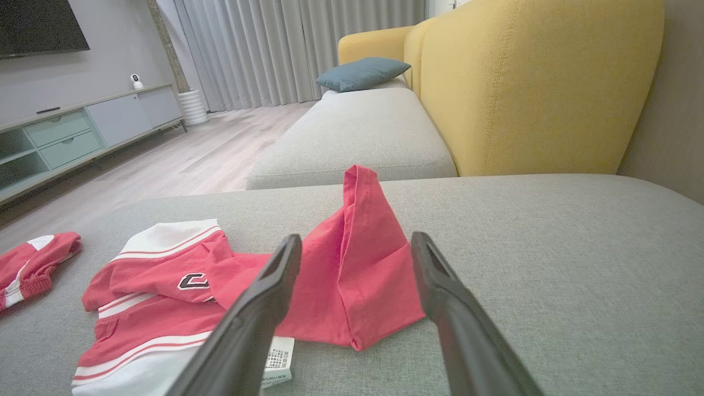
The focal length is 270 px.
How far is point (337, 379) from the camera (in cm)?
21.1
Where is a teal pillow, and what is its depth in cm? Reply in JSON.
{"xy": [355, 76], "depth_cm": 159.2}
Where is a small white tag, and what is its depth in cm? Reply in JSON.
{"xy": [277, 369], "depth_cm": 20.8}
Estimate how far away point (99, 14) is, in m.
2.241
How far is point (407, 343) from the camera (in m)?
0.226
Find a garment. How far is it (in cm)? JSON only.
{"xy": [162, 293], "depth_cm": 27.9}
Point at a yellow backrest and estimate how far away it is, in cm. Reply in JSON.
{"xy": [539, 67], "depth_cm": 46.3}
